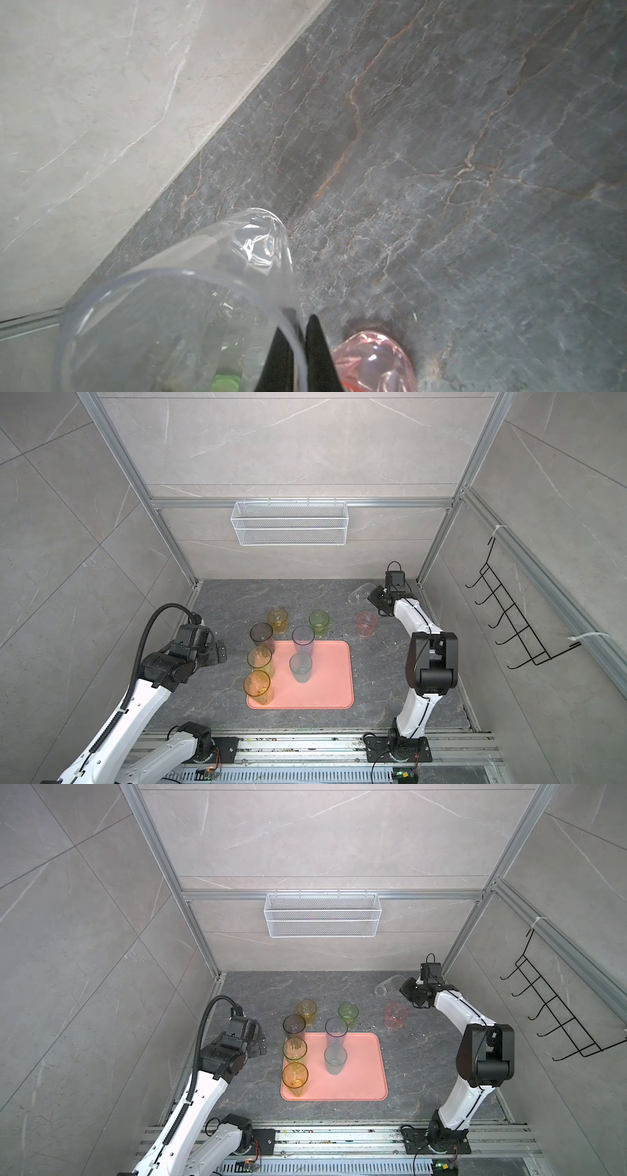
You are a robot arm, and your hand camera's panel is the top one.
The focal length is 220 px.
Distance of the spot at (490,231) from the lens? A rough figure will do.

17 centimetres.

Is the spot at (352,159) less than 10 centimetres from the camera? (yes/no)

No.

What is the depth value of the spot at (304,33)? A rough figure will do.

Looks like 26 centimetres.

